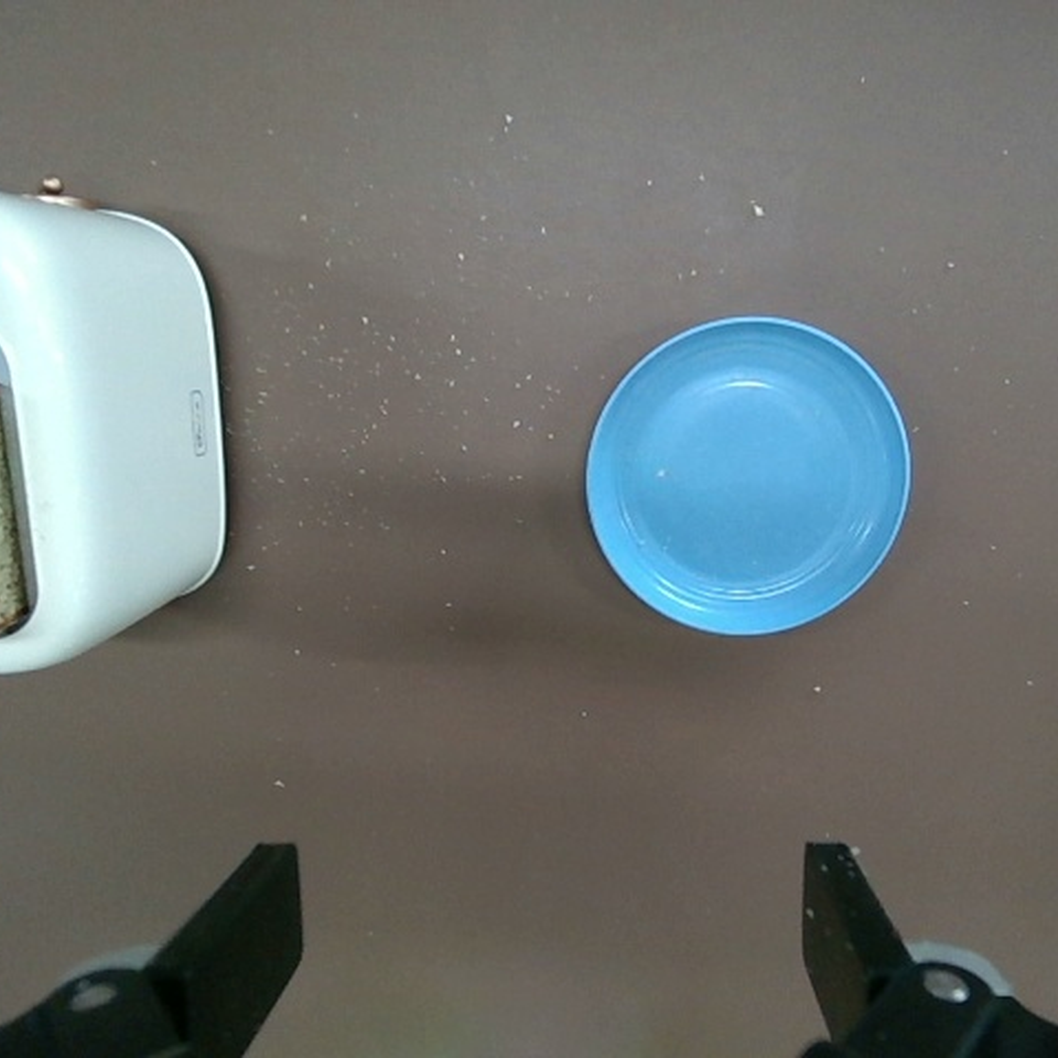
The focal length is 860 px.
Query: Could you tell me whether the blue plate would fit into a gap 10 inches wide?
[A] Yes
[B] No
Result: [A] Yes
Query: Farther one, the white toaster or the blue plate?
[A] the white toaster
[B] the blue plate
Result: [B] the blue plate
